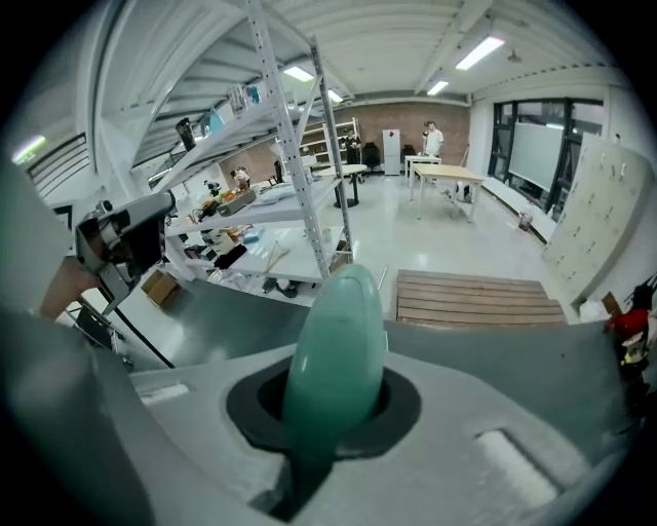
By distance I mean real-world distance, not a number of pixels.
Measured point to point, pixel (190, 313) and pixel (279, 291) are 1.02 m apart.
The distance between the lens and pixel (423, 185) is 1.98 m.
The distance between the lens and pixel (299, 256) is 1.10 m.
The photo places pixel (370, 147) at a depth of 4.26 m.
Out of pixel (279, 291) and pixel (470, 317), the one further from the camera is pixel (279, 291).
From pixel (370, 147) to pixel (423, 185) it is 3.47 m.
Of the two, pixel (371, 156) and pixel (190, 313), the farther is pixel (371, 156).
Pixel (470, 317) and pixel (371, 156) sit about 5.30 m from each other.
